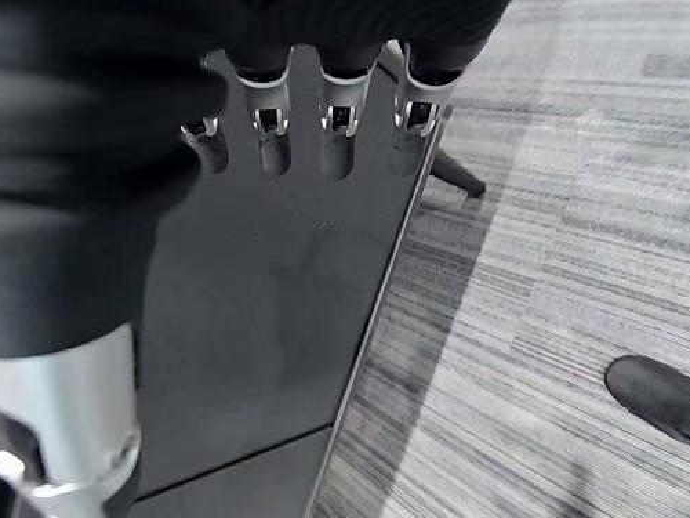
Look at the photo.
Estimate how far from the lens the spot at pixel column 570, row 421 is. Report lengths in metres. The spot at pixel column 570, row 421 sits about 0.609 m away.
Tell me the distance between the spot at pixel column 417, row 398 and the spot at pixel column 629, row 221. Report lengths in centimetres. I'd say 39.3 cm.
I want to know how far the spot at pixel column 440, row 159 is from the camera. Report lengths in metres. Roughly 0.576 m from the viewpoint.
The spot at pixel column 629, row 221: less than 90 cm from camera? Yes
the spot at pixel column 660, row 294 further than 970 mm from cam No
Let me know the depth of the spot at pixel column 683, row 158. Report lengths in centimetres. Maybe 57.9 cm.
